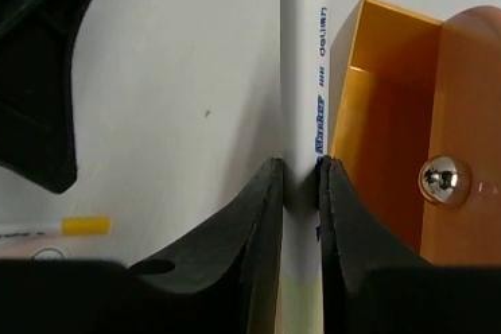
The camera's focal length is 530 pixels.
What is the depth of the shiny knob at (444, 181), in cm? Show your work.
Real span ≈ 2.1 cm
Opposite edges: (419, 181), (470, 181)
Apparent span = 470 − 419 = 51 px
Depth = focal length × real span ÷ apparent span = 530 × 2.1 ÷ 51 = 21.8 cm
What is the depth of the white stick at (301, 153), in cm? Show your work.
Real span ≈ 1.0 cm
Opposite edges: (282, 153), (321, 153)
Apparent span = 321 − 282 = 39 px
Depth = focal length × real span ÷ apparent span = 530 × 1.0 ÷ 39 = 13.6 cm
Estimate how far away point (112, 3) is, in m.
0.447
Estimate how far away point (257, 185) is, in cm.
12.0
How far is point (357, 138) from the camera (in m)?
0.346
